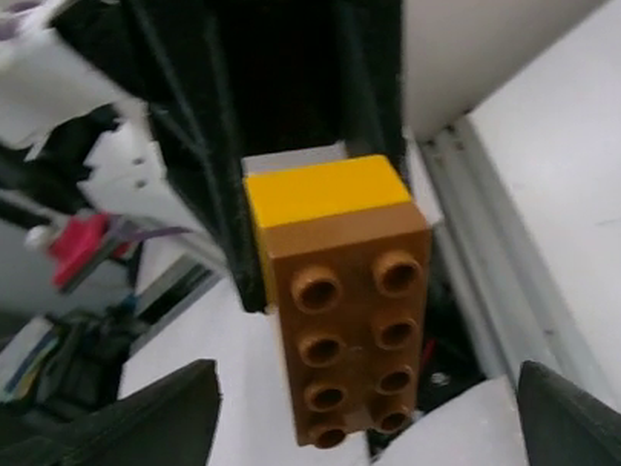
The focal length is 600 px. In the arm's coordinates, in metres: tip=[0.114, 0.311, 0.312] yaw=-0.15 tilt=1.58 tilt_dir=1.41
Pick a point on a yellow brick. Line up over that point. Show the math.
Yellow brick: at (304, 193)
Where the gripper would land: (367, 373)
Error right in the image ≈ 0.019 m, ignoring height (the point only appears left of the landing spot because of the viewpoint)
Error up in the image ≈ 0.013 m
Image right, in the arm's axes = (cos(yaw), sin(yaw)) = (cos(-0.15), sin(-0.15)) = (0.989, -0.149)
Image up, in the arm's axes = (-sin(yaw), cos(yaw)) = (0.149, 0.989)
Move = error right · image right + error up · image up = 0.019 · (0.989, -0.149) + 0.013 · (0.149, 0.989) = (0.021, 0.010) m
New position = tip + move = (0.114, 0.311) + (0.021, 0.010) = (0.135, 0.321) m
Length of the move = √(0.021² + 0.010²) = 0.023 m
Lined up before moving (within 0.02 m)? 0.023 ≥ 0.02, so no
